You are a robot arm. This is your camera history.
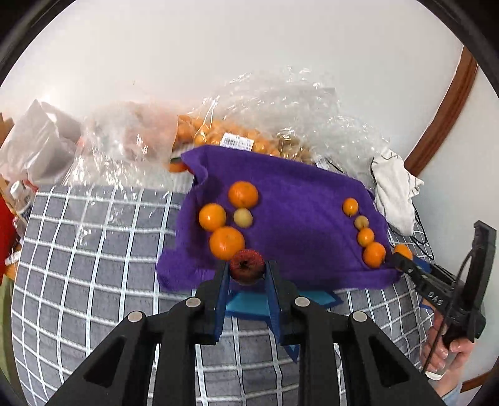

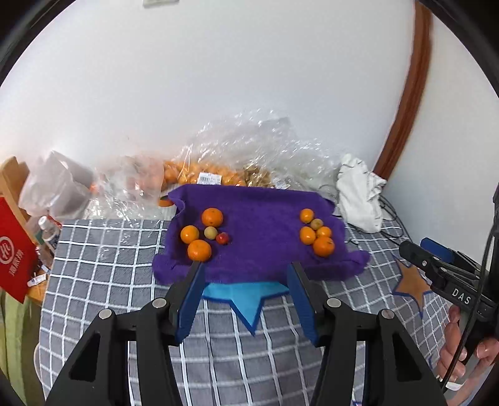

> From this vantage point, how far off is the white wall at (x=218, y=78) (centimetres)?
37.2 cm
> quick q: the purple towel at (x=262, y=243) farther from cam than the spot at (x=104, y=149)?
no
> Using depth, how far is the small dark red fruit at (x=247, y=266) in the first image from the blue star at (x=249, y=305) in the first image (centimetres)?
11.0 cm
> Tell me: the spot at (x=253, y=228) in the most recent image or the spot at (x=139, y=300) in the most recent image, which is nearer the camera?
the spot at (x=139, y=300) in the most recent image
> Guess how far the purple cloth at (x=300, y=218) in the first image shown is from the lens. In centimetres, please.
28.7 cm
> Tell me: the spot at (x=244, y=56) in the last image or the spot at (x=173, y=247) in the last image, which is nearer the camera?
the spot at (x=173, y=247) in the last image
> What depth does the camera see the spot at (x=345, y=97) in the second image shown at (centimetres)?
43.3 cm
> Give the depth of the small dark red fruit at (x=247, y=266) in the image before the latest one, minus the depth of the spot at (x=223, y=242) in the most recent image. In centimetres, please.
-22.5 cm
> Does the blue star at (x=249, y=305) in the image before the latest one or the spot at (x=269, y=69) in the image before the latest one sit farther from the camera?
the spot at (x=269, y=69) in the image before the latest one
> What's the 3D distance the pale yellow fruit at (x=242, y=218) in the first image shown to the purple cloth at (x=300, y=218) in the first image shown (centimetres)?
9.9 cm
